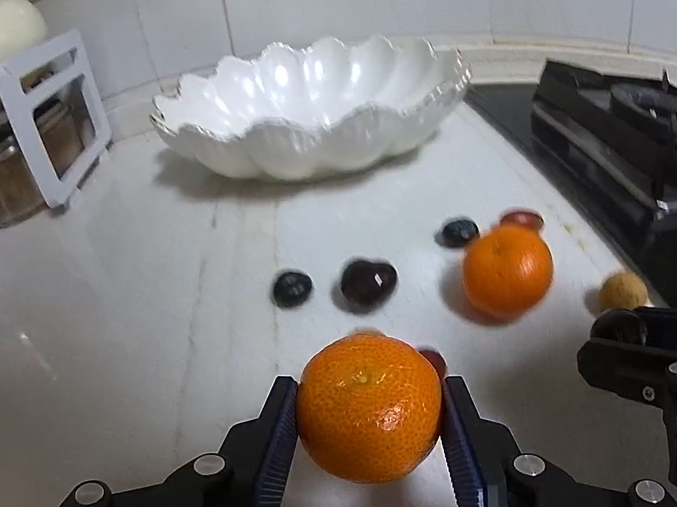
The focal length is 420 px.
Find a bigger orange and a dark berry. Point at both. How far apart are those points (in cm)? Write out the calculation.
Bigger orange: at (366, 393), depth: about 10.4 cm
Dark berry: at (366, 283), depth: about 20.5 cm
Difference across the image: about 2.7 cm
Depth difference = 20.5 - 10.4 = 10.1 cm
Distance = sqrt(difference across the image^2 + depth difference^2) = sqrt(2.7^2 + 10.1^2) = 10.5 cm
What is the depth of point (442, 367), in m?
0.177
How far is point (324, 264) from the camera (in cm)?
24.7
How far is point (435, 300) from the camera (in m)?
0.219
